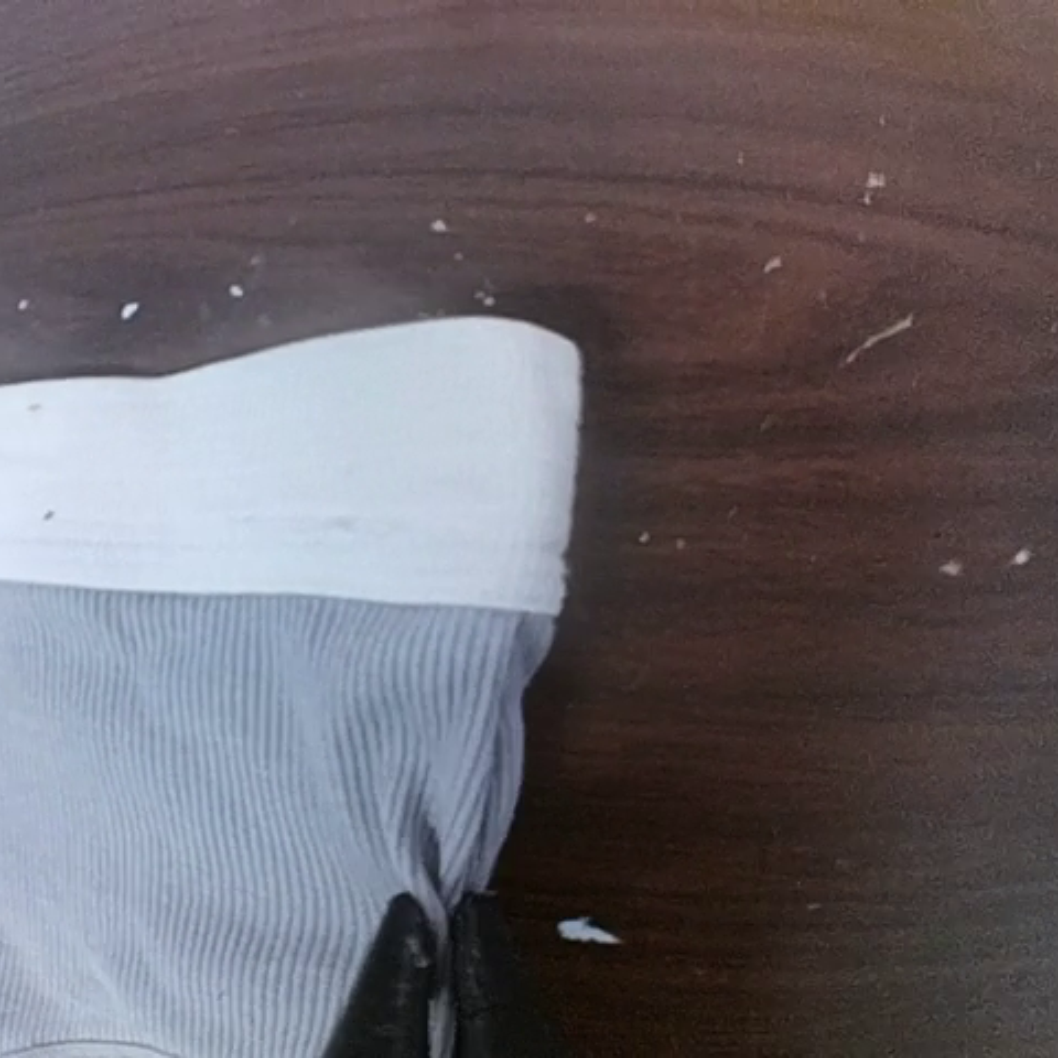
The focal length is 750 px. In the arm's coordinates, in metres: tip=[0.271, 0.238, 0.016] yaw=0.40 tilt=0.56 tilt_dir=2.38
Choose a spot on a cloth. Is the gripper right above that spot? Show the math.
Cloth: pixel (49, 805)
Going straight down, the gripper lands at: (440, 925)
Offset right in the image ≈ -0.071 m
Offset up in the image ≈ 0.008 m
Image right, in the arm's axes = (cos(yaw), sin(yaw)) = (cos(0.40), sin(0.40)) = (0.921, 0.389)
Image up, in the arm's axes = (-sin(yaw), cos(yaw)) = (-0.389, 0.921)
Move = offset right × image right + offset up × image up = -0.071 × (0.921, 0.389) + 0.008 × (-0.389, 0.921) = (-0.069, -0.020) m
Goal = tip + move = (0.271, 0.238) + (-0.069, -0.020) = (0.202, 0.218) m
Distance to move = √((-0.069)² + (-0.020)²) = 0.072 m
Lined up (within 0.02 m)? 0.072 ≥ 0.02, so no
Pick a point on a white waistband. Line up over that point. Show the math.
White waistband: pixel (391, 463)
Going straight down, the gripper lands at: (440, 925)
Offset right in the image ≈ -0.006 m
Offset up in the image ≈ 0.063 m
Image right, in the arm's axes = (cos(yaw), sin(yaw)) = (cos(0.40), sin(0.40)) = (0.921, 0.389)
Image up, in the arm's axes = (-sin(yaw), cos(yaw)) = (-0.389, 0.921)
Move = offset right × image right + offset up × image up = -0.006 × (0.921, 0.389) + 0.063 × (-0.389, 0.921) = (-0.030, 0.056) m
Goal = tip + move = (0.271, 0.238) + (-0.030, 0.056) = (0.241, 0.294) m
Distance to move = √((-0.030)² + 0.056²) = 0.064 m
Lined up before moving (within 0.02 m)? 0.064 ≥ 0.02, so no
